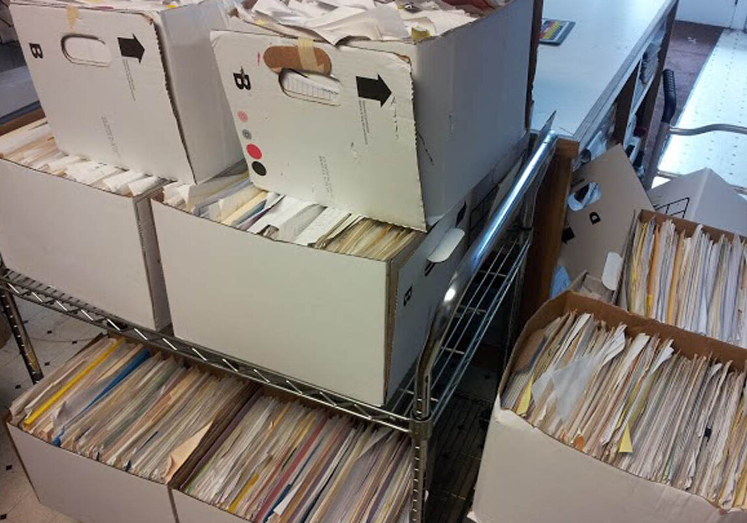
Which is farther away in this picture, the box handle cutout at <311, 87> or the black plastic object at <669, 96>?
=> The black plastic object lies farther out.
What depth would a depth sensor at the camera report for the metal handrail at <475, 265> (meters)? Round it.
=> Close to 1.5 m.
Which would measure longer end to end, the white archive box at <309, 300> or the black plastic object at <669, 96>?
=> The white archive box is larger.
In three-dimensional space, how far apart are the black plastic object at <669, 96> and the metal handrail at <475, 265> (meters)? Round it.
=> Estimated: 1.4 m.
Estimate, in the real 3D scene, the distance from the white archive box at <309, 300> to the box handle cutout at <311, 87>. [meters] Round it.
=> Estimated: 0.3 m.
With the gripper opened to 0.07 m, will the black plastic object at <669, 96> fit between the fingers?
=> yes
